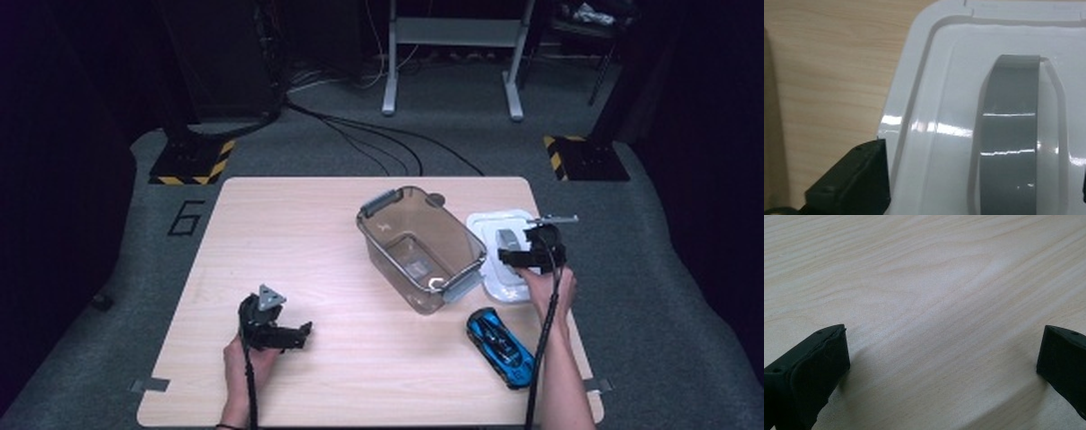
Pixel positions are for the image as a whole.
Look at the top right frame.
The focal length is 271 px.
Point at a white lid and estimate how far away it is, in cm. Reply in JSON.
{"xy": [948, 68], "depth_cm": 19.4}
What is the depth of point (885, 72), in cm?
19.9
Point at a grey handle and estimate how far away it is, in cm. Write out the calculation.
Location: (1010, 155)
Edges: (980, 159), (1036, 159)
Apparent size = 1036 - 980 = 56 px
Actual size: about 2.5 cm
Depth = focal length * actual size / apparent size = 271 * 2.5 / 56 = 12.1 cm
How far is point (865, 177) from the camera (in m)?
0.076
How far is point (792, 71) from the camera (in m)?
0.208
